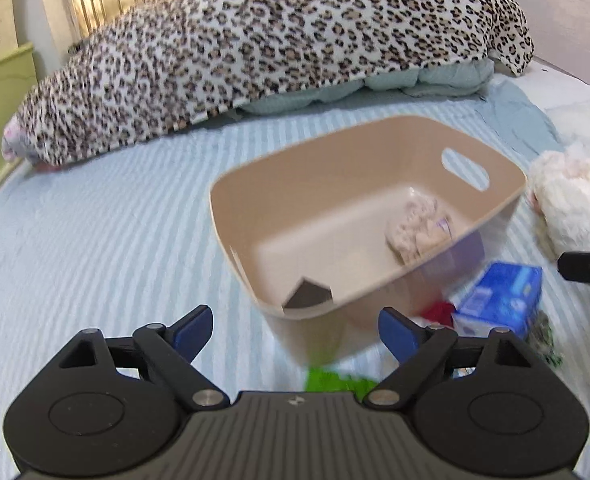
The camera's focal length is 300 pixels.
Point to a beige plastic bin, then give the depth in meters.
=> 377,153, 0.372 m
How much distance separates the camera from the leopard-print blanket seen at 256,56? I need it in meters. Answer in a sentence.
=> I'd say 0.526 m.
